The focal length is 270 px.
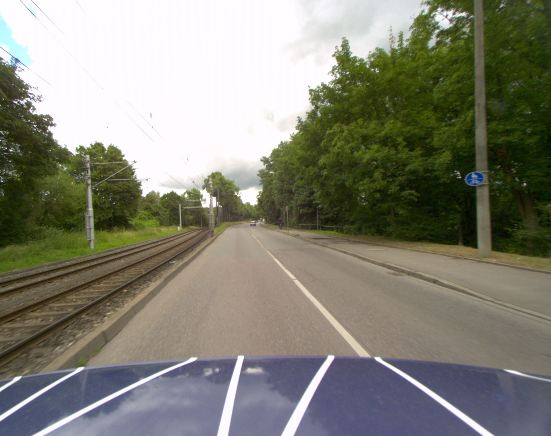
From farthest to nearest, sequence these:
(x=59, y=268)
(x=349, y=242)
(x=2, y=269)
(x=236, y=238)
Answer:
1. (x=236, y=238)
2. (x=349, y=242)
3. (x=59, y=268)
4. (x=2, y=269)

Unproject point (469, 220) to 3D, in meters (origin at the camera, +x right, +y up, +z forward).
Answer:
(14.10, -0.20, 21.75)

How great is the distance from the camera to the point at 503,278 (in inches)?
299

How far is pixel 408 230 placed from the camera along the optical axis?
14.7 m

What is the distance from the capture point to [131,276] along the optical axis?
32.6 ft

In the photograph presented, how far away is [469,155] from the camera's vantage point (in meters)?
12.8

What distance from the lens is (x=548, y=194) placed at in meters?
11.8

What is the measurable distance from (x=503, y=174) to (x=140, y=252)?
793 inches

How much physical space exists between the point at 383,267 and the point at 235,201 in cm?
6233

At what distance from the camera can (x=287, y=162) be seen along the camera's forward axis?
41761mm

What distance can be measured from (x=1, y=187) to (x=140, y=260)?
1084 centimetres

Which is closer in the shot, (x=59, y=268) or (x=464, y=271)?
(x=464, y=271)

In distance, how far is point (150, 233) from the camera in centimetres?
3744

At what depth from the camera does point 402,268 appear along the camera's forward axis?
9.16m

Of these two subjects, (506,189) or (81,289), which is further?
(506,189)

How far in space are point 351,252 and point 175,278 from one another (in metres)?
8.57

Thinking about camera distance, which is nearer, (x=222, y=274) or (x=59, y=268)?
(x=222, y=274)

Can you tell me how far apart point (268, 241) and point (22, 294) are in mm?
16725

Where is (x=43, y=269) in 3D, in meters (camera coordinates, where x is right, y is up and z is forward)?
(-10.75, -2.39, 11.04)

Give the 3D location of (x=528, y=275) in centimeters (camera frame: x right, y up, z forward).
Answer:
(625, -145, 755)

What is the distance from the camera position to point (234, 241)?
21469mm

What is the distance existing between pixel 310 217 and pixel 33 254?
1171 inches

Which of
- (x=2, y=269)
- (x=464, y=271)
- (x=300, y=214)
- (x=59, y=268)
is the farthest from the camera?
(x=300, y=214)
